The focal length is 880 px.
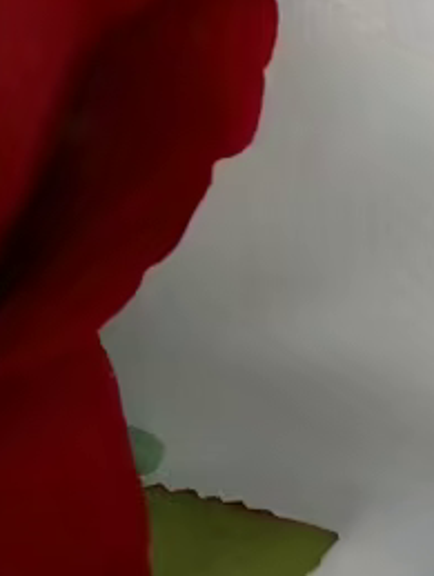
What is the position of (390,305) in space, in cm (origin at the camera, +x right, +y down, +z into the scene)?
(2.0, 0.2, 10.4)

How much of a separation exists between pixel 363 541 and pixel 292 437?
0.060 ft

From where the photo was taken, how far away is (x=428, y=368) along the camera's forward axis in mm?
108

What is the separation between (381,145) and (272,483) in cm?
4.4

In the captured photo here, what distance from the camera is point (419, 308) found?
10.5 centimetres

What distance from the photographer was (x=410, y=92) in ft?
0.312

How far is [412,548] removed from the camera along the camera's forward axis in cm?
11.7

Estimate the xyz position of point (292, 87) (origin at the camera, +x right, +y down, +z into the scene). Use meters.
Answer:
(0.008, -0.022, 0.094)

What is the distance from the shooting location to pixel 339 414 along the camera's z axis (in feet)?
0.359

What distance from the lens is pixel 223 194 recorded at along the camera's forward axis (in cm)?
9.8

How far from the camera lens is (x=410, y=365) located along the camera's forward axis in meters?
0.108

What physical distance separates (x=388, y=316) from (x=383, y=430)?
0.050ft

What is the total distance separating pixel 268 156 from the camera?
0.317ft

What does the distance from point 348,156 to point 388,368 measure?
0.027m

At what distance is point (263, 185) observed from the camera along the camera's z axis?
0.321ft

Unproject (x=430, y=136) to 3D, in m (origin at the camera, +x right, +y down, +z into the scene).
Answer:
(0.024, -0.017, 0.097)
